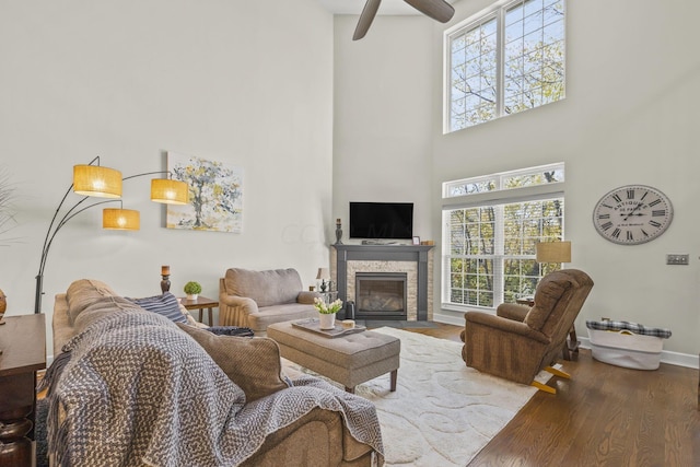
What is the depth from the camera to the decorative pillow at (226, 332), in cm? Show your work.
Opposite edges: (205, 329), (254, 332)
True span across the line of sight ~ 36.3 cm
Span in the image = sqrt((254 - 205)**2 + (332 - 329)**2) = 49 px
Focal length ~ 340 px
Distance from the camera = focal length * true span / span in the image = 340 * 36.3 / 49 = 251.9 cm
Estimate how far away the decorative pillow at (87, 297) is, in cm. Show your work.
Opposite edges: (69, 323), (117, 294)
True span across the line of sight ~ 29.9 cm
Span in the image = sqrt((117 - 69)**2 + (323 - 294)**2) = 56 px
Distance from the camera = focal length * true span / span in the image = 340 * 29.9 / 56 = 181.5 cm
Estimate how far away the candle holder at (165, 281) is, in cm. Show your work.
Opposite edges: (165, 265), (165, 292)
True span across the line of sight ~ 29.0 cm
Span in the image = 292 - 265 = 27 px
Distance from the camera = focal length * true span / span in the image = 340 * 29.0 / 27 = 365.2 cm
